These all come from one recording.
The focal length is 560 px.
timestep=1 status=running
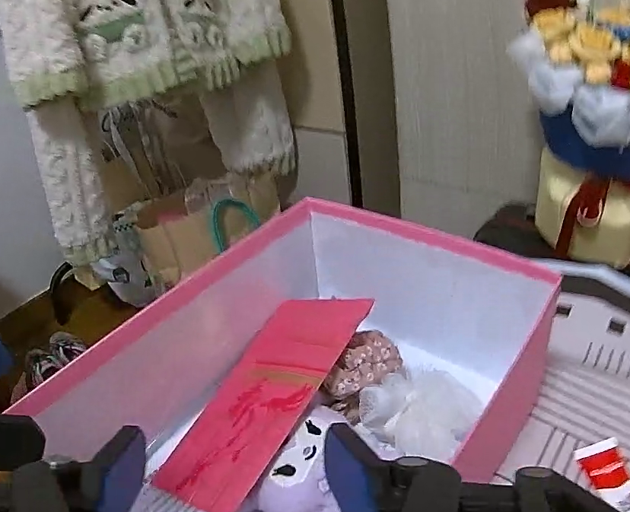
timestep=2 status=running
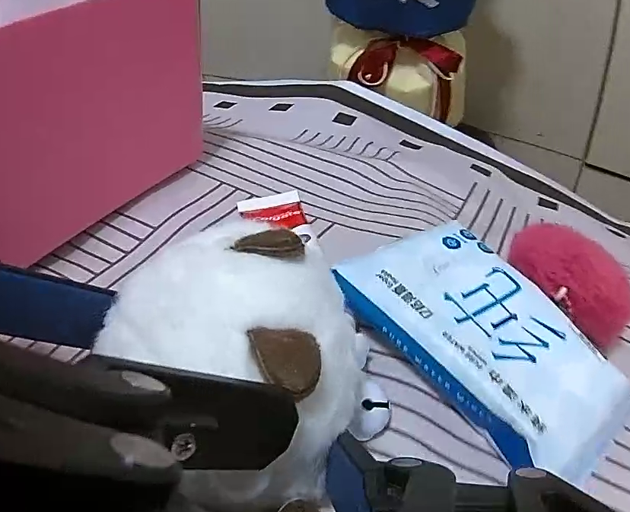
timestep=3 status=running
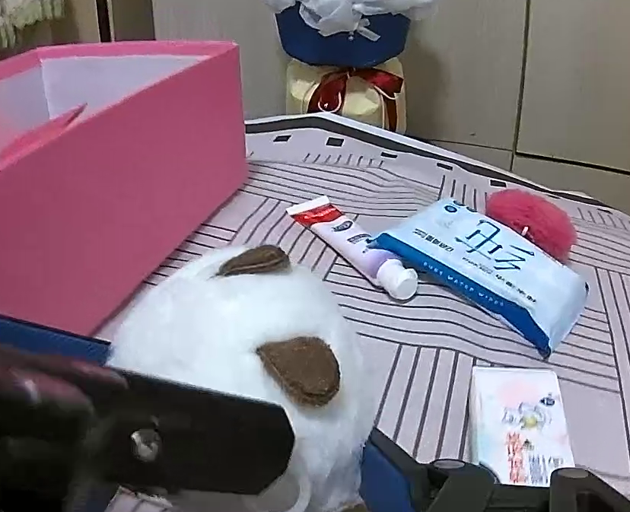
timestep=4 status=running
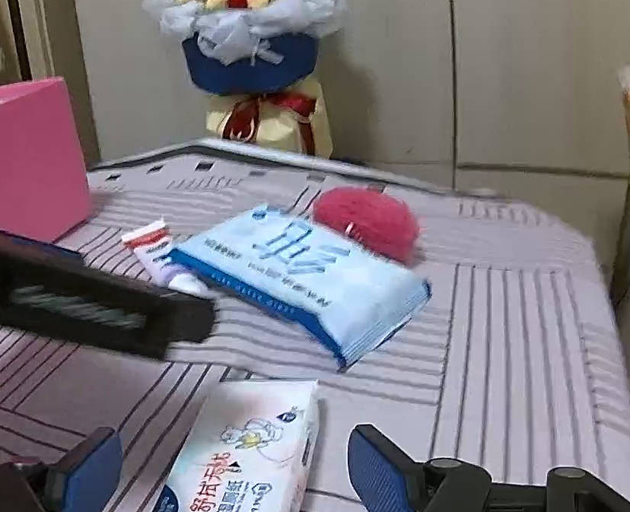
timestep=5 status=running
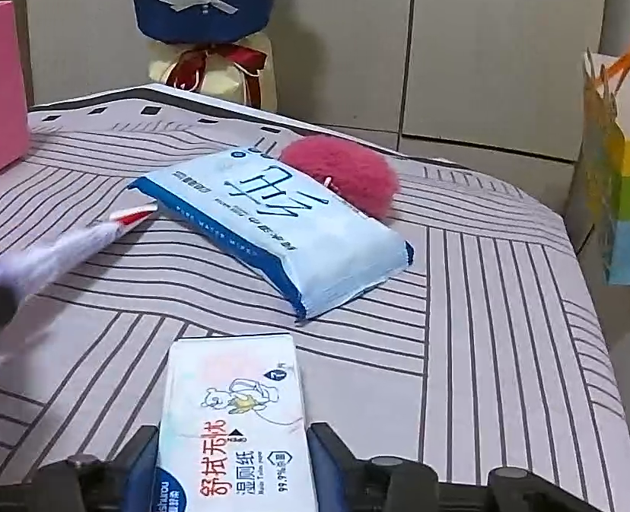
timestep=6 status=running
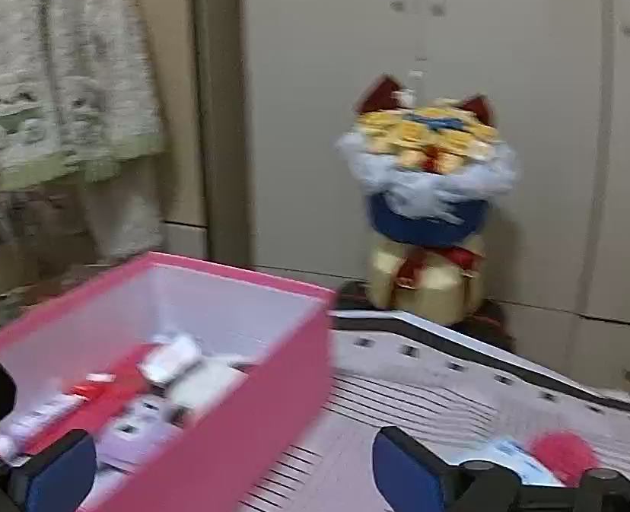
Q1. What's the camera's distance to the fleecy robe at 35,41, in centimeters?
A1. about 99.3 cm

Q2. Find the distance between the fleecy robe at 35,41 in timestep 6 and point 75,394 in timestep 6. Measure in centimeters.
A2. about 84.8 cm

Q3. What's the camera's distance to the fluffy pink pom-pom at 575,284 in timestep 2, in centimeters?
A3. about 22.5 cm

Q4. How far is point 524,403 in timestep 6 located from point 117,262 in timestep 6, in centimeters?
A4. about 108.2 cm

